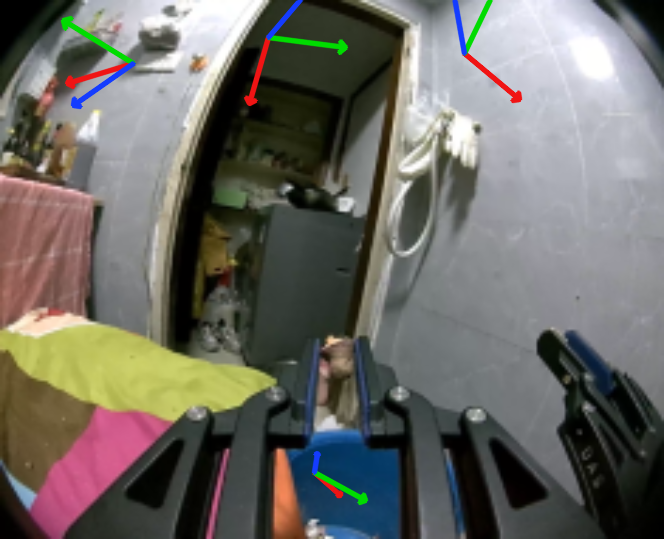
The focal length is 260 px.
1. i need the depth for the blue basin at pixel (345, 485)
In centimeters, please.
34.7 centimeters.
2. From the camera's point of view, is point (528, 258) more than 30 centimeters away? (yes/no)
Yes.
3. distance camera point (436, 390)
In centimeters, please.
67.7 centimeters.
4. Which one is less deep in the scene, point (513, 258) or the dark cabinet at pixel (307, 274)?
Point (513, 258).
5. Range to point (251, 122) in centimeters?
169.8 centimeters.
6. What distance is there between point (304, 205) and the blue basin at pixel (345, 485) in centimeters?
124.1 centimeters.
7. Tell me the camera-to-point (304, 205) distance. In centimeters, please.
131.0 centimeters.
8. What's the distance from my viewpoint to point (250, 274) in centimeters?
128.3 centimeters.
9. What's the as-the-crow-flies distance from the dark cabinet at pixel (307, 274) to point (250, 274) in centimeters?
33.7 centimeters.
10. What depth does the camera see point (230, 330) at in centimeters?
142.7 centimeters.
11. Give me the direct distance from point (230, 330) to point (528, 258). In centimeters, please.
148.4 centimeters.
